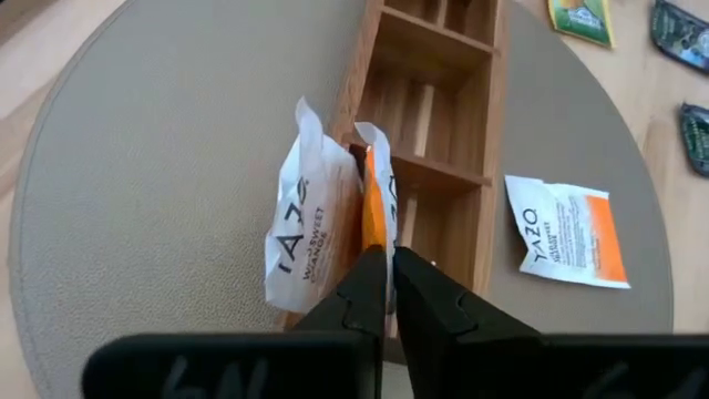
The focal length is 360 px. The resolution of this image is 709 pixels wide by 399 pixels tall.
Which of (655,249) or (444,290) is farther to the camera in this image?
(655,249)

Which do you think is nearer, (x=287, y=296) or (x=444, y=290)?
(x=444, y=290)

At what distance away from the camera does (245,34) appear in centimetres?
20.8

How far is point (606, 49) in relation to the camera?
296 mm

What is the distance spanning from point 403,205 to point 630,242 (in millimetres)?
168

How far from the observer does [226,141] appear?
7.35 inches

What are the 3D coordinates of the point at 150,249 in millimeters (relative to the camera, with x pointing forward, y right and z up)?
(163, -95, -21)

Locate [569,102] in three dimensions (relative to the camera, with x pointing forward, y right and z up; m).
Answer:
(0.264, 0.158, 0.074)

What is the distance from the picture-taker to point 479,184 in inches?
6.44

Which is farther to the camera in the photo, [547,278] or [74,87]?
[547,278]

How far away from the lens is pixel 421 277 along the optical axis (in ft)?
0.270

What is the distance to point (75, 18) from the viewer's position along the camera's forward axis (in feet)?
0.608

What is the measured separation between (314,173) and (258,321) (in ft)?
0.290

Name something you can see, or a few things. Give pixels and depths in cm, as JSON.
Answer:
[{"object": "white-and-orange tea packet", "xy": [376, 188], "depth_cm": 10.3}]

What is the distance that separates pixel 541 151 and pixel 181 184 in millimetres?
223

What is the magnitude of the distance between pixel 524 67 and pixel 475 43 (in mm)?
98

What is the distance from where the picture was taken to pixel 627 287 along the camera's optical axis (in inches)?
8.90

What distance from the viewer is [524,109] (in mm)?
250
